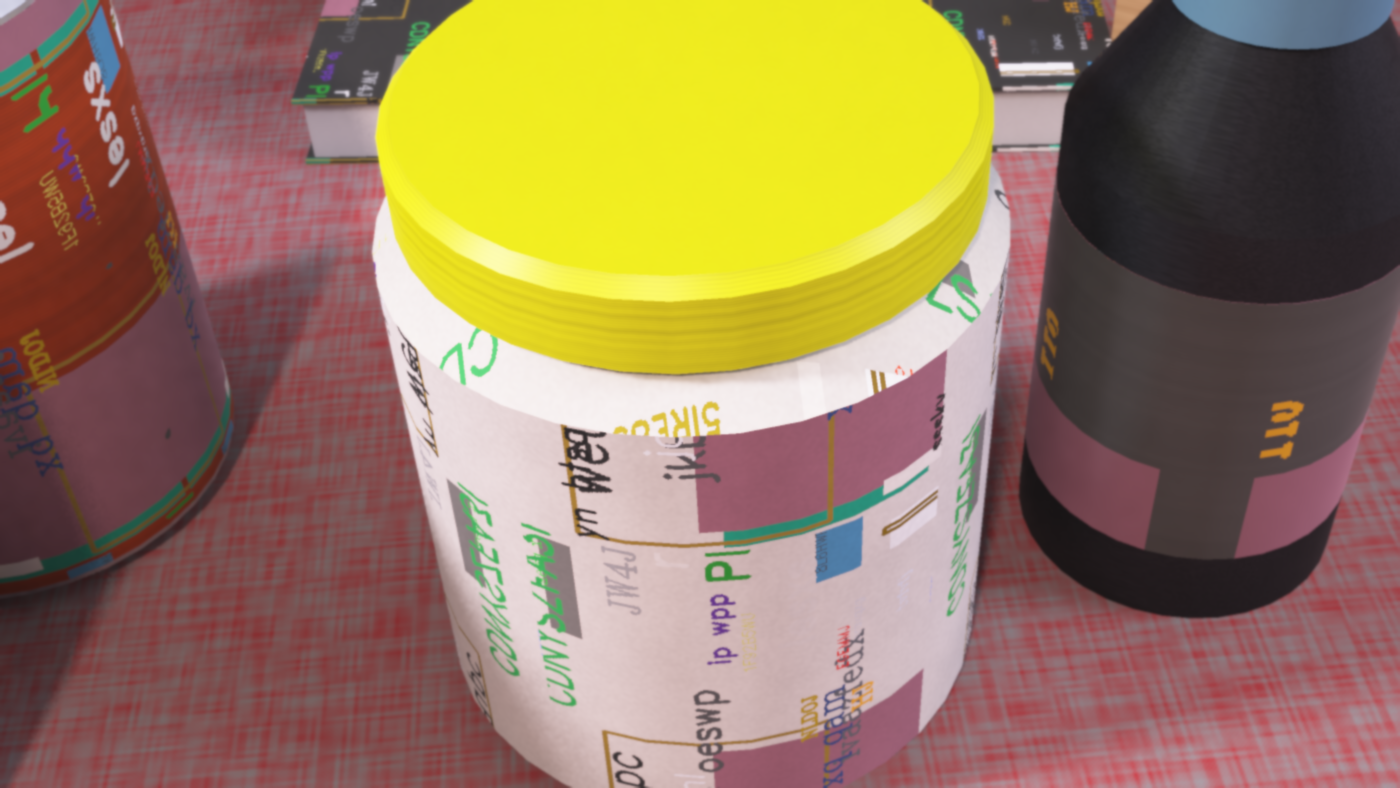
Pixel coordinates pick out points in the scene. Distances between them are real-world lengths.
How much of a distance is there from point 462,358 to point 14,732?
0.123 m

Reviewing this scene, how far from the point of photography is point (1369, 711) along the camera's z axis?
0.906 feet

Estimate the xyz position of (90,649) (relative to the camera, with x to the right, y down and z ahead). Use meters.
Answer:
(-0.103, 0.043, 0.296)

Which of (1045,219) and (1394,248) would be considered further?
(1045,219)

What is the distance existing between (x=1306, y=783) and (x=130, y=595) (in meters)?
0.197

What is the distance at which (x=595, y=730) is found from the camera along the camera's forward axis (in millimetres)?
251

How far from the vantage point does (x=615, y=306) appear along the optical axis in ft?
0.647

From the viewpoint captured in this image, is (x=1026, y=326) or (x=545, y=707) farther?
(x=1026, y=326)

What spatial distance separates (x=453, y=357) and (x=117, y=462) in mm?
105

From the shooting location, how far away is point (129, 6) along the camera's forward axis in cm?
45.0

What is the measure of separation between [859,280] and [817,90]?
0.033 metres

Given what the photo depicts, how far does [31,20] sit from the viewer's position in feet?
0.811

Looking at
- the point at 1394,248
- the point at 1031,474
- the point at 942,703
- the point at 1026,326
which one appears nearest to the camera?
the point at 1394,248

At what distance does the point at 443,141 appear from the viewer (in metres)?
0.217

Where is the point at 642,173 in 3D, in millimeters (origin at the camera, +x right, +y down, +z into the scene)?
(-7, -26, 210)

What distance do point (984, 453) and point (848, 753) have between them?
0.049 meters

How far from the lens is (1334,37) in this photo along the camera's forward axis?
22.9 cm

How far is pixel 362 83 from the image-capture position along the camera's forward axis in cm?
38.8

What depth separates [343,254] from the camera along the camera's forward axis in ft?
1.220

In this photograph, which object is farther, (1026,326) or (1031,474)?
(1026,326)

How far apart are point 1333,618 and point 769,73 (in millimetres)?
140

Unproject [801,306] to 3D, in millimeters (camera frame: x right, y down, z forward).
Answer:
(12, -10, 200)

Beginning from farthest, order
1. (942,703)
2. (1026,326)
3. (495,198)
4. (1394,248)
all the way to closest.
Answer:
(1026,326) → (942,703) → (1394,248) → (495,198)
